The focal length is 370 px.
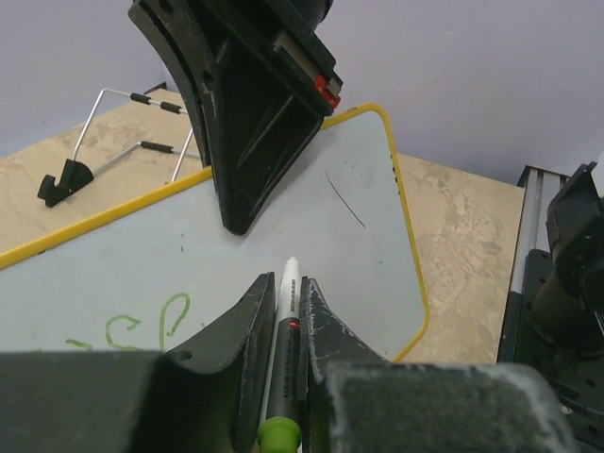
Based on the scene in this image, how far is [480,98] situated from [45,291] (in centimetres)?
55.7

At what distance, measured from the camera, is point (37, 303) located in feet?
0.493

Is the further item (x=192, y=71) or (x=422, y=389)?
(x=192, y=71)

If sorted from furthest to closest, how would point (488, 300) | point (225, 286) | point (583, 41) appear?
point (583, 41) → point (488, 300) → point (225, 286)

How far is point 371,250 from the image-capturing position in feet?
0.913

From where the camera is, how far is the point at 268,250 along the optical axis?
0.220 m

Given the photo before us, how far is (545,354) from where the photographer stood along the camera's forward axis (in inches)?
12.35

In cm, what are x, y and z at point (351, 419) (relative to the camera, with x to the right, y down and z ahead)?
(0.4, 1.7, 3.2)

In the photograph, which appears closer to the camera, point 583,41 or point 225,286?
point 225,286

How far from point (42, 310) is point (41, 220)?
363 millimetres

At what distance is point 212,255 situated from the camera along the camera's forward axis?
7.78 inches

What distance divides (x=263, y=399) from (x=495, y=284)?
1.166ft

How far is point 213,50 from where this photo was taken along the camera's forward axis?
0.548 ft

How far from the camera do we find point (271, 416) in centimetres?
9.2

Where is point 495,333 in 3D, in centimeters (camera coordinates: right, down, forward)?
(17.6, 9.7, 34.2)

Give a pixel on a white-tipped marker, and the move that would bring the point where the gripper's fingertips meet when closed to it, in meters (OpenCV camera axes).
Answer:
[288, 322], offset (0.001, 0.007, -0.022)

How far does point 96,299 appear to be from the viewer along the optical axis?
16.4 cm

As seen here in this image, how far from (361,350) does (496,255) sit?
1.294 ft
